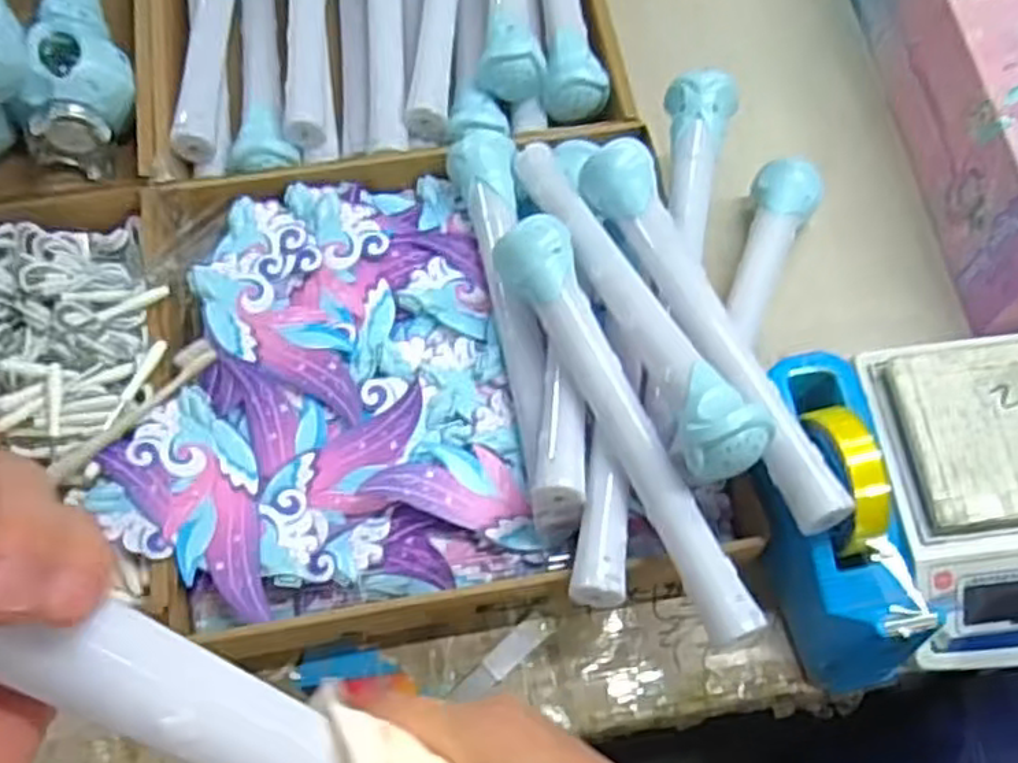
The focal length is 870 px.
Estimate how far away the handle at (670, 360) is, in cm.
58.2
